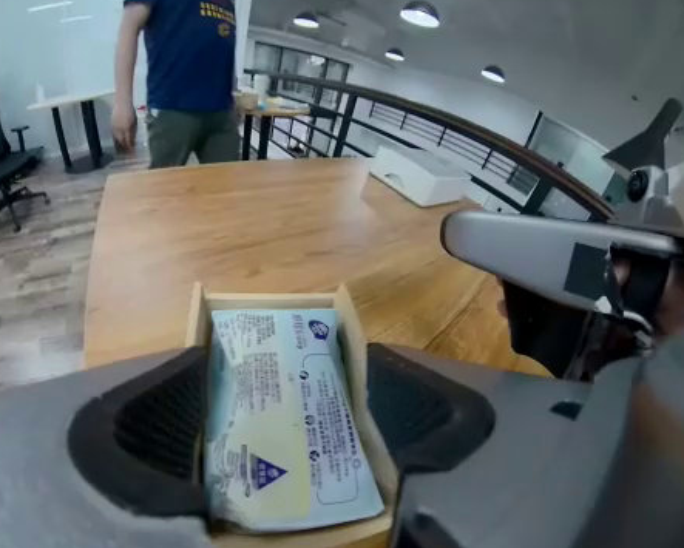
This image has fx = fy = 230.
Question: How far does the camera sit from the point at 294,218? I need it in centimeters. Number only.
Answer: 38.1

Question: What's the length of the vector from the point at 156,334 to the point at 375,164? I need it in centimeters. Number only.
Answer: 63.2

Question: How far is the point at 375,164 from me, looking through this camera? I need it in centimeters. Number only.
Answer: 61.4

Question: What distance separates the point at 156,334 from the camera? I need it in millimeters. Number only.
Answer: 183

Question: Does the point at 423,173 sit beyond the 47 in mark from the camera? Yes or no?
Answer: No.

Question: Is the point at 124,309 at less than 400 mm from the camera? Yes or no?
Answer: Yes.

